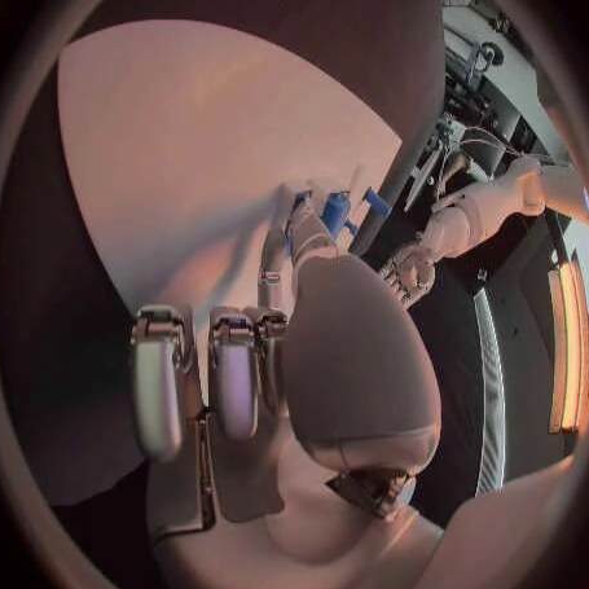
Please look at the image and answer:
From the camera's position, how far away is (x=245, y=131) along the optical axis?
0.240 ft

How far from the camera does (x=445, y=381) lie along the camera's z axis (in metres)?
1.15

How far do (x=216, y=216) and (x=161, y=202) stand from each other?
35 millimetres

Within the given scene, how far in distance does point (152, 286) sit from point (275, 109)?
0.11 m

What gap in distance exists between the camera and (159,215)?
6.5cm

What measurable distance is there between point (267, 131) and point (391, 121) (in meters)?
0.22

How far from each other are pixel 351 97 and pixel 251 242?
0.428ft

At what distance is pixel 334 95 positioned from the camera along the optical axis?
0.09 m

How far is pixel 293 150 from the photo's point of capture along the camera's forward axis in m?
0.10

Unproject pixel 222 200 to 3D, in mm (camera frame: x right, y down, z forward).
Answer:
(-41, -43, 89)

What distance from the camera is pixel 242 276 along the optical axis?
150 millimetres

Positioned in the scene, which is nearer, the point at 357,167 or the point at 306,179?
the point at 306,179

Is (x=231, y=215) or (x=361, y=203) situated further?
(x=361, y=203)

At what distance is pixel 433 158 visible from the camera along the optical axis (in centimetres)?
108.7

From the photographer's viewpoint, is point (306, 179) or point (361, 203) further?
point (361, 203)

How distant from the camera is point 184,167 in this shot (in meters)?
0.06

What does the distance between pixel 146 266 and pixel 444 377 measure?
1.90m

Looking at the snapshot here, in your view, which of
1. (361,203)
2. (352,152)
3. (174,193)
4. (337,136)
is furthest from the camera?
(361,203)

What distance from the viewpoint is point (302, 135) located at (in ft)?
0.33

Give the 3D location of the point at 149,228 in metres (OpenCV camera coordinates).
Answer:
(-0.069, -0.025, 0.064)

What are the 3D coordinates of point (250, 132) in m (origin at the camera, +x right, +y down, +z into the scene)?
(-0.024, -0.069, 0.076)

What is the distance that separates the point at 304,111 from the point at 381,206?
0.18 metres

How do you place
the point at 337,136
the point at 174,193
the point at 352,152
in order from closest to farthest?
the point at 174,193 < the point at 337,136 < the point at 352,152
